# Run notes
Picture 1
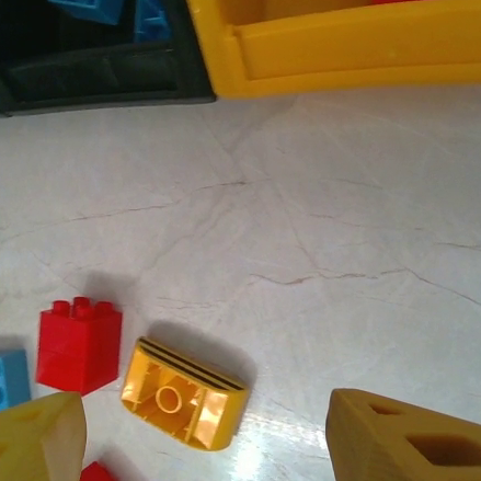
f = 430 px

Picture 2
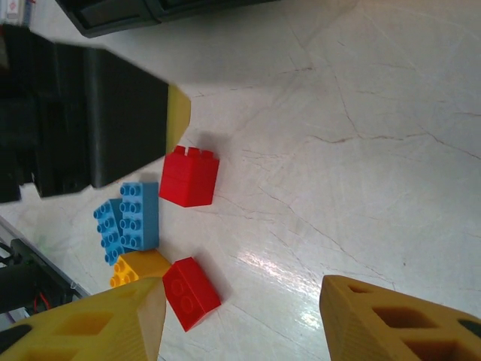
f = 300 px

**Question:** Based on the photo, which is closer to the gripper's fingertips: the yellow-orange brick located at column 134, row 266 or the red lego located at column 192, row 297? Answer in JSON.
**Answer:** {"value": "red lego"}

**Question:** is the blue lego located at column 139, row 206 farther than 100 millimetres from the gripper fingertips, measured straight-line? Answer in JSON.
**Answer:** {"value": true}

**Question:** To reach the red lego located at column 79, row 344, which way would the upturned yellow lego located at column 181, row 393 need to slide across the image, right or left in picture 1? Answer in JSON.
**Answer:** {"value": "left"}

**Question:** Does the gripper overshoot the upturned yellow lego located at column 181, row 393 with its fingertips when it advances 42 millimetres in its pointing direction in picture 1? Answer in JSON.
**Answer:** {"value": false}

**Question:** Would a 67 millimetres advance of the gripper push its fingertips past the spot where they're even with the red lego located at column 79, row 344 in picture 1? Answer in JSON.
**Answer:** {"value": false}

